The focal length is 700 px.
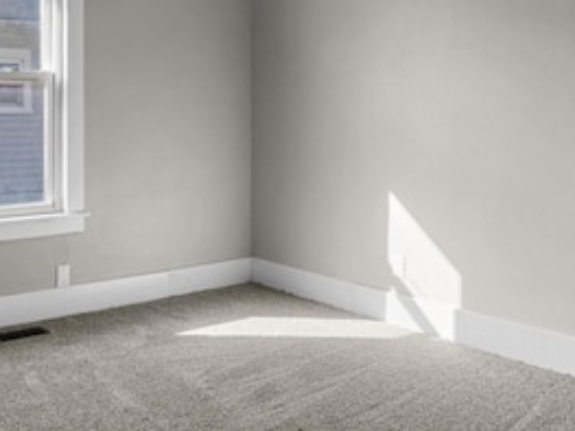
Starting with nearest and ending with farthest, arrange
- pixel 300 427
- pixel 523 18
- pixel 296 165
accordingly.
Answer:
pixel 300 427 → pixel 523 18 → pixel 296 165

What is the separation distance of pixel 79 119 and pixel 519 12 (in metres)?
2.40

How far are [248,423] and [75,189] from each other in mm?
1842

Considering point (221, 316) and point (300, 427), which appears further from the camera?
point (221, 316)

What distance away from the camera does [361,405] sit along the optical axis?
123 inches

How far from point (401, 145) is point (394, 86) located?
35 cm

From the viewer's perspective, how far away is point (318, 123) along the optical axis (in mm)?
4625

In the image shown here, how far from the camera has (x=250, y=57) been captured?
4.94 m

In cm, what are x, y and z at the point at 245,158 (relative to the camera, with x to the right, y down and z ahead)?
(-31, -41, 502)

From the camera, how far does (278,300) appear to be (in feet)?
15.3

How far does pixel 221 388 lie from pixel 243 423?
1.16ft

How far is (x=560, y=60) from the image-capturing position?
142 inches

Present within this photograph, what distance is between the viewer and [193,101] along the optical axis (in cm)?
462

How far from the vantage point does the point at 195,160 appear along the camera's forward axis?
4700 millimetres

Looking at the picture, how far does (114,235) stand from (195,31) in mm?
1461

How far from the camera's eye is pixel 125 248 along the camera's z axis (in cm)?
435

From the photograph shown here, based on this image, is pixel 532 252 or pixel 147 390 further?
pixel 532 252

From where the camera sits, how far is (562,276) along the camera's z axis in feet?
12.2

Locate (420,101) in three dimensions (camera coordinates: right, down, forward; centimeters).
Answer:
(72, -65, 414)

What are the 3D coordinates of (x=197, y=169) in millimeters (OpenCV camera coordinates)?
(-615, -311, 4718)

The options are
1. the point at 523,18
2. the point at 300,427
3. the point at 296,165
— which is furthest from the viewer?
the point at 296,165

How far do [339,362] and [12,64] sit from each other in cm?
236
